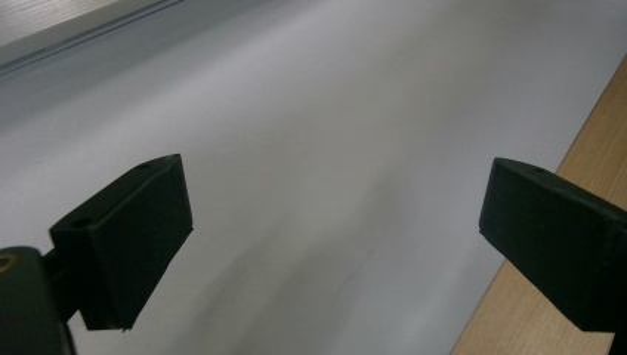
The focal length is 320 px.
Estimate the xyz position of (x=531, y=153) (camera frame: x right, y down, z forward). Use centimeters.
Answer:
(11.9, -1.4, 17.4)

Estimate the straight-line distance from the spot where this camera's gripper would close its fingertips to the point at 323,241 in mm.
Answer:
37

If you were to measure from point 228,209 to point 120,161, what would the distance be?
0.059 metres

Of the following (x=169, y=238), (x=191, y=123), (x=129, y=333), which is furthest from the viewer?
(x=191, y=123)

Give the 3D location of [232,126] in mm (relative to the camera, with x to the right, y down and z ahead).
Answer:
(-42, -27, 168)

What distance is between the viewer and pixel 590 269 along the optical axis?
0.062 metres

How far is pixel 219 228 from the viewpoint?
13.7 centimetres

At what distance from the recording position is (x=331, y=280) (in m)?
0.129

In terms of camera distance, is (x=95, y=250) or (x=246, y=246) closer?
(x=95, y=250)

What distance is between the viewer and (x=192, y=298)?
0.121 m

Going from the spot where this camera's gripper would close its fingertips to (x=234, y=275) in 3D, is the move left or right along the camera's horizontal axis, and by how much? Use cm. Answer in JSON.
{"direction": "left", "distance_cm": 4.1}

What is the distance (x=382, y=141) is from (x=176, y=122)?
0.108 meters

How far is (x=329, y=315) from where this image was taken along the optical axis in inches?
4.78

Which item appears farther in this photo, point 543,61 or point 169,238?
point 543,61

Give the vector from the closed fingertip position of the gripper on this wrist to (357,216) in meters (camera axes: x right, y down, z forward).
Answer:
(0.010, 0.016, 0.033)

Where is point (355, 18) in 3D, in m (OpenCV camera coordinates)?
(0.030, -0.114, 0.229)

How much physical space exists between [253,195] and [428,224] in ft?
0.263

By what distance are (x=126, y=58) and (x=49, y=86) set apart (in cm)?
4.2

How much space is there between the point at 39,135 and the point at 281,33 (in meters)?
0.148

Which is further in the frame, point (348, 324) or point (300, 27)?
point (300, 27)

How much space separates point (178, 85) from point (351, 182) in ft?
0.369

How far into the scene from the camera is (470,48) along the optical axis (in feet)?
0.726

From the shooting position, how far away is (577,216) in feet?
0.212

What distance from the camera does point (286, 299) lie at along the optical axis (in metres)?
0.123

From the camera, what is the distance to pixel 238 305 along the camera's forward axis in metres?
0.121

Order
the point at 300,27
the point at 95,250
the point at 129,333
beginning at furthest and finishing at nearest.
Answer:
the point at 300,27, the point at 129,333, the point at 95,250

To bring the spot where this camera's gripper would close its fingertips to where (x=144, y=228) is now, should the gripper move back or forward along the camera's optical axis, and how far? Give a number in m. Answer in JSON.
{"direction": "back", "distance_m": 0.035}
